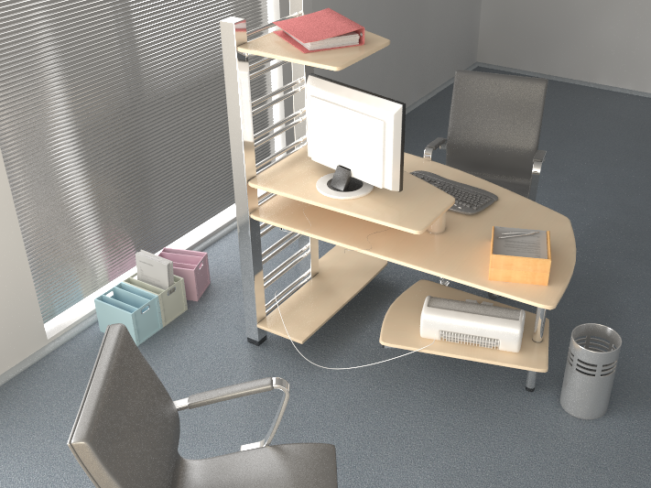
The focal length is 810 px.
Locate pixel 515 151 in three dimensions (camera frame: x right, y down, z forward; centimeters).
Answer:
(101, -49, 425)

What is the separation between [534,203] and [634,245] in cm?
142

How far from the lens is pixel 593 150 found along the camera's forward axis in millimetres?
5931

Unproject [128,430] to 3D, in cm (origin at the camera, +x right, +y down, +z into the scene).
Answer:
(-52, 50, 218)

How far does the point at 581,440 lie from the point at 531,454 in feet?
0.79

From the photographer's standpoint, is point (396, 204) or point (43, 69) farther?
point (43, 69)

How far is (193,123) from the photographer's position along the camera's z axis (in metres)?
4.56

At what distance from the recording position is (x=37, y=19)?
3.54 m

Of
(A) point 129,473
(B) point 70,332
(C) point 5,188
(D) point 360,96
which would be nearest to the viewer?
(A) point 129,473

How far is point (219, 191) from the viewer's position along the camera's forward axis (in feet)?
16.2

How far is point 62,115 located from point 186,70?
32.9 inches

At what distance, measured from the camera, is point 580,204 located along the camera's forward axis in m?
5.20

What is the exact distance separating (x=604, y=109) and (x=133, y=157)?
4.14 metres

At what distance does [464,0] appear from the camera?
705 centimetres

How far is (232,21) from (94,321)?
1.78 meters

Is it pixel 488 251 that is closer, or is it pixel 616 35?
pixel 488 251

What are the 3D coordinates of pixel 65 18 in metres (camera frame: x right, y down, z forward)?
(-1.14, -0.99, 3.66)

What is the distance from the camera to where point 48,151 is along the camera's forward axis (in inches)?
149

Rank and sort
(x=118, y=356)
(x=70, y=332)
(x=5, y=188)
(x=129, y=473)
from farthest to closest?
(x=70, y=332), (x=5, y=188), (x=118, y=356), (x=129, y=473)

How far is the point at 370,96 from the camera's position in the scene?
3.23m

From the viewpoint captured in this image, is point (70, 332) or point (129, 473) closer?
point (129, 473)

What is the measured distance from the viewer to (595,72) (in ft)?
23.2

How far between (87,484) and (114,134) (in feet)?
5.64
